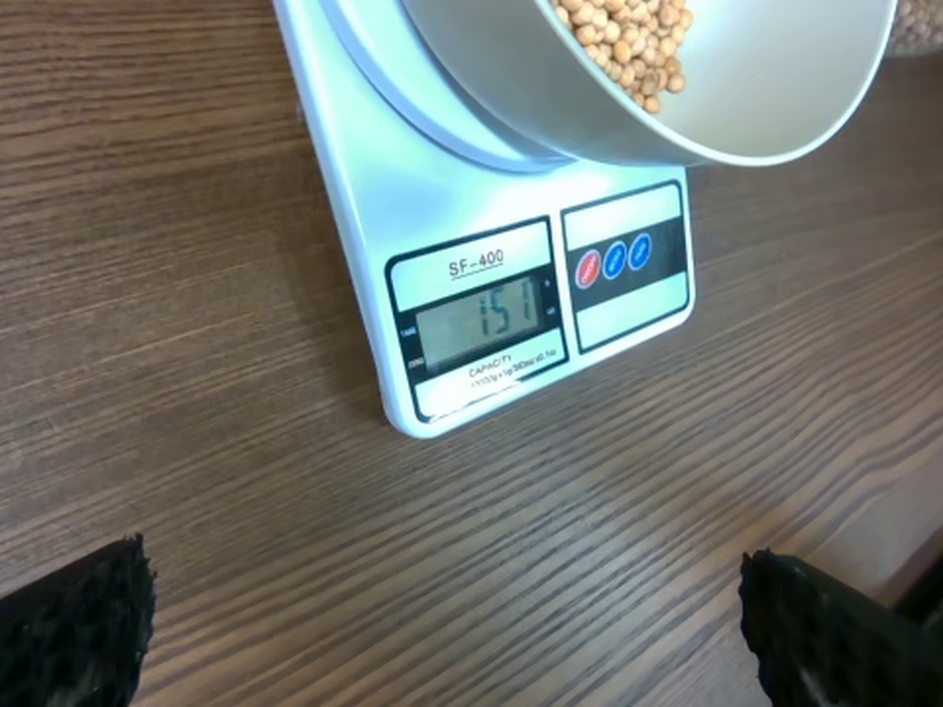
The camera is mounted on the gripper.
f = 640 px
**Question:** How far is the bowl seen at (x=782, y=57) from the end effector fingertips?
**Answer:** 19.5 cm

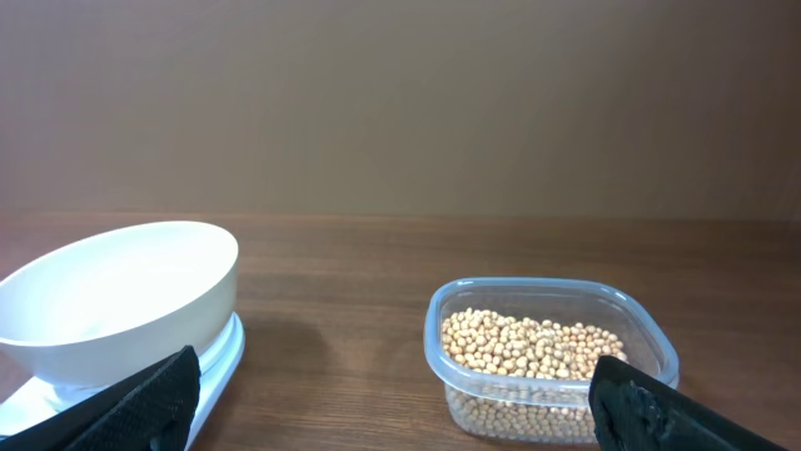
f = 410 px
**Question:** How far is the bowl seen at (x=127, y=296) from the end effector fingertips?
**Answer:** 36.3 cm

